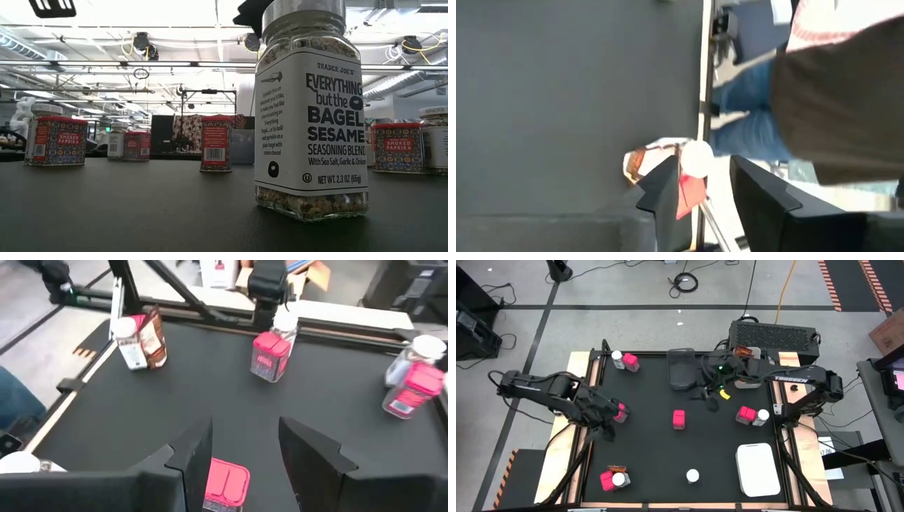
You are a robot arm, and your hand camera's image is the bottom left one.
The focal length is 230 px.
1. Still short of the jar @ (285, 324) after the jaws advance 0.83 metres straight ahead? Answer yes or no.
No.
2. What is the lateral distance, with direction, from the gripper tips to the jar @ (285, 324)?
0.106 metres right.
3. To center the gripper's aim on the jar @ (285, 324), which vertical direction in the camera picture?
Up.
